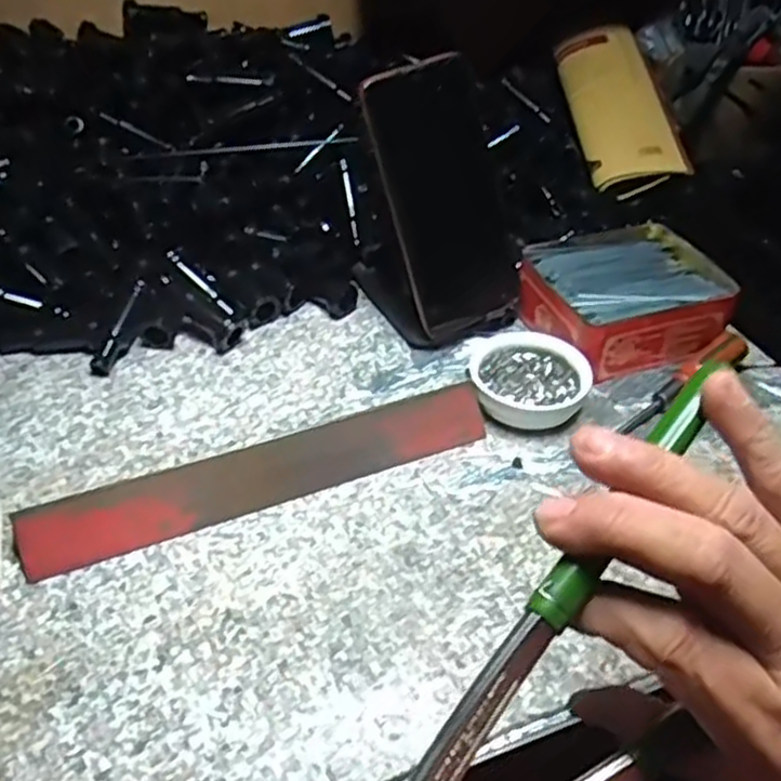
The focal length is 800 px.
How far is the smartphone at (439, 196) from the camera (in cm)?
51.1
